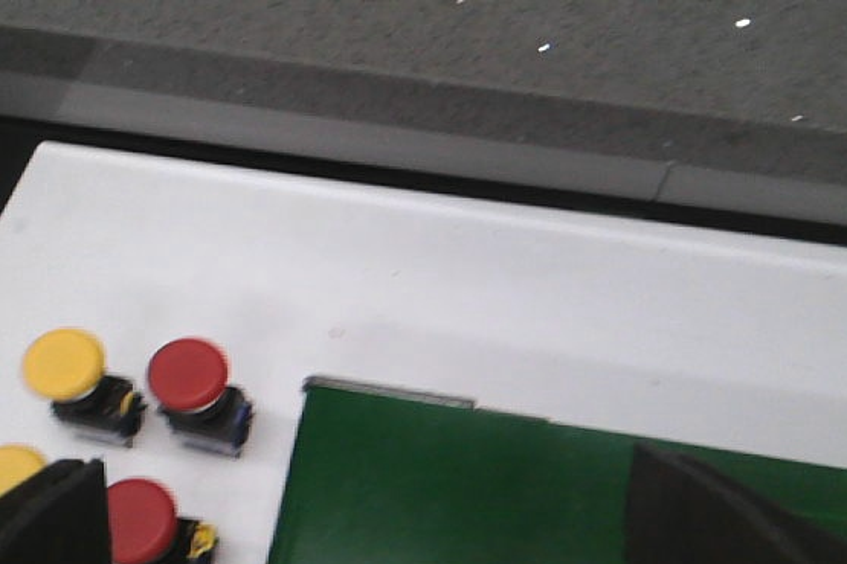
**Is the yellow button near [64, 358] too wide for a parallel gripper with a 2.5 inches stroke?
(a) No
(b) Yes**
a

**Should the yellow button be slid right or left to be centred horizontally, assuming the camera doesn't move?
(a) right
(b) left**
a

